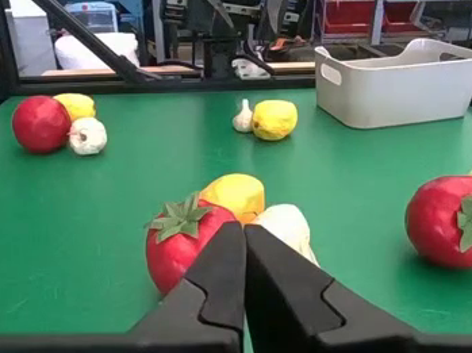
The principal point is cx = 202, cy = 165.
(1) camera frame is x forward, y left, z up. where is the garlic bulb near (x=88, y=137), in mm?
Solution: [501, 130, 33]
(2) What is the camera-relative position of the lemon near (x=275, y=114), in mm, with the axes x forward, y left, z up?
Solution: [523, -87, 62]
